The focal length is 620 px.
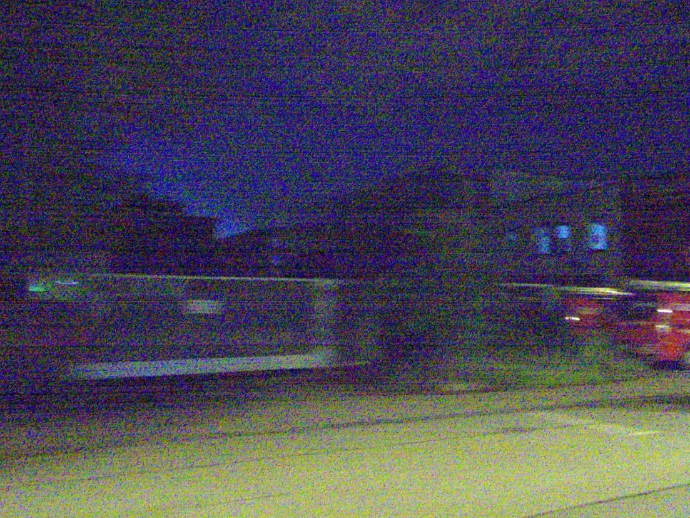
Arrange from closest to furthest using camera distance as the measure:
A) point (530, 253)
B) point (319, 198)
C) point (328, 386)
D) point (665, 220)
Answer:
point (328, 386), point (665, 220), point (530, 253), point (319, 198)

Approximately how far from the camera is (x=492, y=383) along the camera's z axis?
10.8 meters

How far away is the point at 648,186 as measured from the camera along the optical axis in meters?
27.6

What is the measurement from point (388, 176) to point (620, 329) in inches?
1224

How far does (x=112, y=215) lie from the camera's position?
34.2 feet

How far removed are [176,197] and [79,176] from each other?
50.6 m

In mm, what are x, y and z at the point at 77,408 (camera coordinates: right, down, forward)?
(-3424, 1845, 7986)

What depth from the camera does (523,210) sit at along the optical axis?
3487 centimetres

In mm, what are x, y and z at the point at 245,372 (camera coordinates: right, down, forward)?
(-1881, 2096, 11751)

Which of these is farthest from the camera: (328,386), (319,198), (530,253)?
(319,198)

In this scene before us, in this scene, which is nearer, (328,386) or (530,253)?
(328,386)

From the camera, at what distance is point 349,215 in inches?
2010

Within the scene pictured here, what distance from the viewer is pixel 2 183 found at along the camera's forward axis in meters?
9.01

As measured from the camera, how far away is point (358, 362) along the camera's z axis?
12616mm

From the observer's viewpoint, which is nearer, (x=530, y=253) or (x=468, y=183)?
(x=530, y=253)

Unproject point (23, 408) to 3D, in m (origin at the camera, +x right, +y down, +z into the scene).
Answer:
(-4.11, 1.85, 8.00)

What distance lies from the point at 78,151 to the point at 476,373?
790 centimetres

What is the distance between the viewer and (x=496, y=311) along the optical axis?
13.1 metres

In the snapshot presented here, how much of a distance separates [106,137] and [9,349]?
426cm

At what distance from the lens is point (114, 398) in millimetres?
8979

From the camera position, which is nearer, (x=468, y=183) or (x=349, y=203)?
(x=468, y=183)

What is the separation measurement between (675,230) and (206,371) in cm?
2242

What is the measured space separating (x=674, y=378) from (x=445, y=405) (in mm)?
5899
